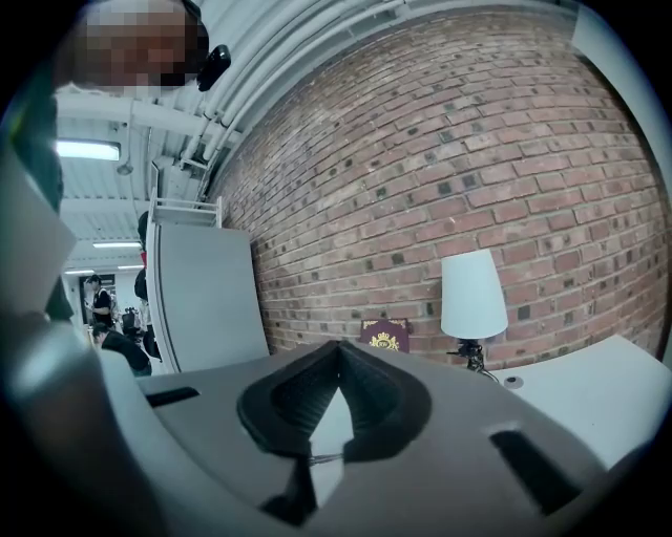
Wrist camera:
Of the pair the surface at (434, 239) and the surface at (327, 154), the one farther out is the surface at (327, 154).
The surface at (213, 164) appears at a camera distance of 127.3 cm.
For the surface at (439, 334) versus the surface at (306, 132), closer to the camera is the surface at (439, 334).
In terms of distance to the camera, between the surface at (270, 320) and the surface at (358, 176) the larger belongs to the surface at (270, 320).
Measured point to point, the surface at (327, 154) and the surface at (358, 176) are 21.7 cm apart.
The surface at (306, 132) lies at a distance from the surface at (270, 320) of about 111.6 cm.
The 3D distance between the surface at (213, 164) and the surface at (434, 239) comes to 208.4 cm.
